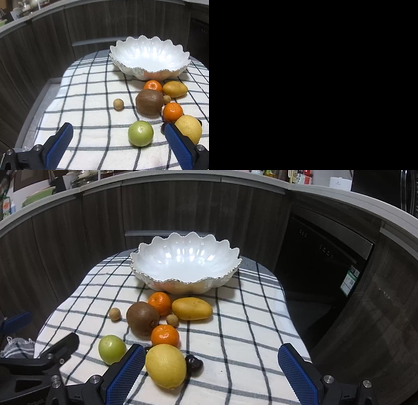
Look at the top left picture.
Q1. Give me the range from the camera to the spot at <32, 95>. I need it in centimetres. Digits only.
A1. 91.5

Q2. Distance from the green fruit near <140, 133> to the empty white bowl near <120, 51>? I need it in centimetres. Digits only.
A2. 33.6

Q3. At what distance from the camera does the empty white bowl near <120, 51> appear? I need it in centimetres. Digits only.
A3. 43.4

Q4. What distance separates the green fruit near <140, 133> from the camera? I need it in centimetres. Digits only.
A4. 17.1

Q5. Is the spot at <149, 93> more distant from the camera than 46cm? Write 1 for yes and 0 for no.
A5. 0

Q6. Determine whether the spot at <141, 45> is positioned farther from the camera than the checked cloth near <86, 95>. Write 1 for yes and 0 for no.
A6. 1

